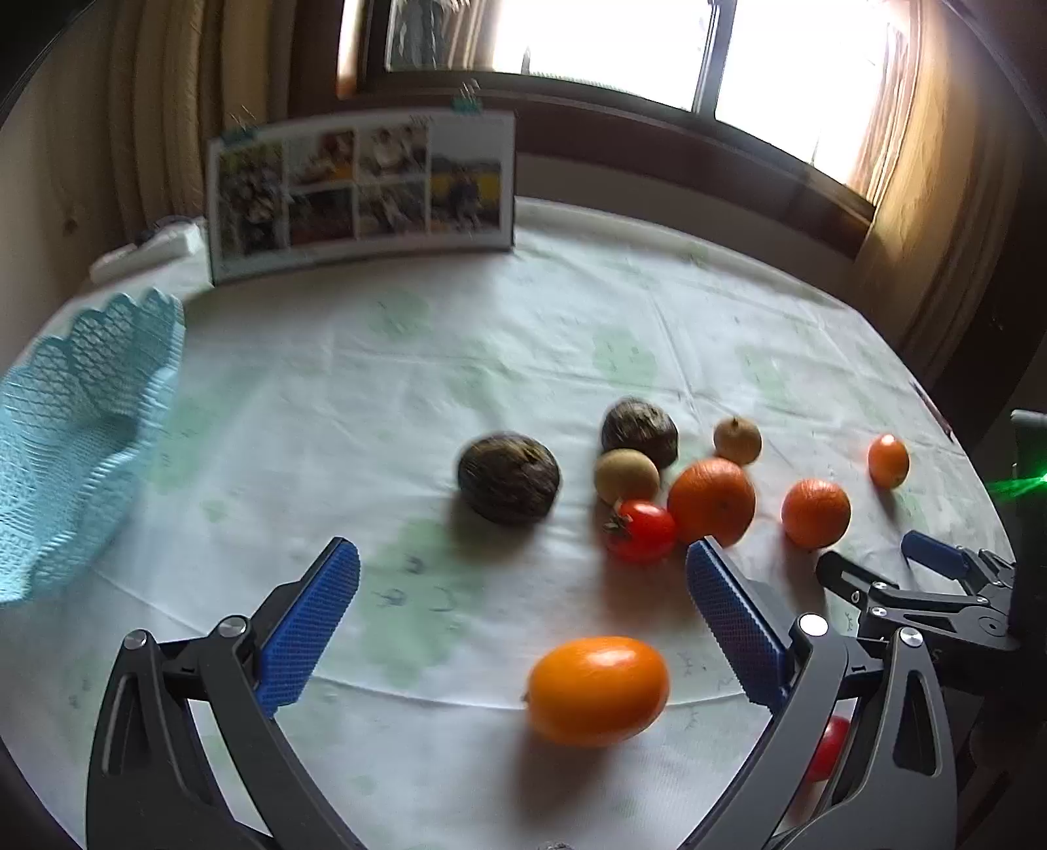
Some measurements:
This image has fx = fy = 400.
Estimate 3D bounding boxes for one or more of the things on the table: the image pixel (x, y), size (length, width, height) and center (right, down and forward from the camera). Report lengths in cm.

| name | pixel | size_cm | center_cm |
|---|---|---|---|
| red tomato | [638, 531] | [2.7, 2.0, 2.2] | [4.4, 4.5, 14.9] |

